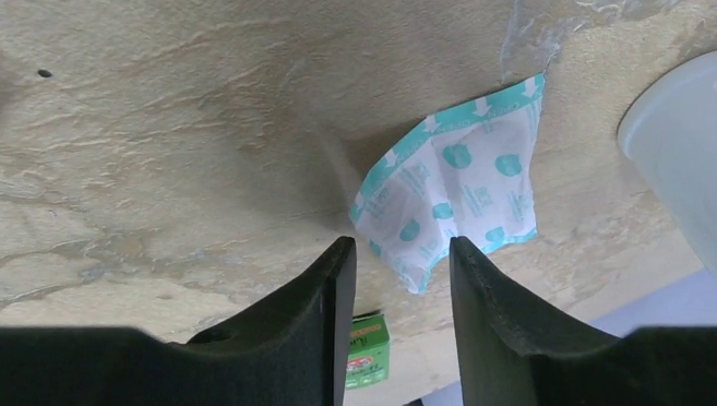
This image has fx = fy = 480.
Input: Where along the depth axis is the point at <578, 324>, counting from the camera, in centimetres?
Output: about 7.6 centimetres
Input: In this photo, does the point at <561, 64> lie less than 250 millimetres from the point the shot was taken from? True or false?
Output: true
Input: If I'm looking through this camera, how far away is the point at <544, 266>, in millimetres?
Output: about 242 millimetres
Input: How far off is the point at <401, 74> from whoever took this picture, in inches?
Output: about 4.2 inches
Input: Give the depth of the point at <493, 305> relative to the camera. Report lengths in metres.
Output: about 0.087 metres
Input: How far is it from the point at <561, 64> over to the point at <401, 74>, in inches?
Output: about 1.7 inches
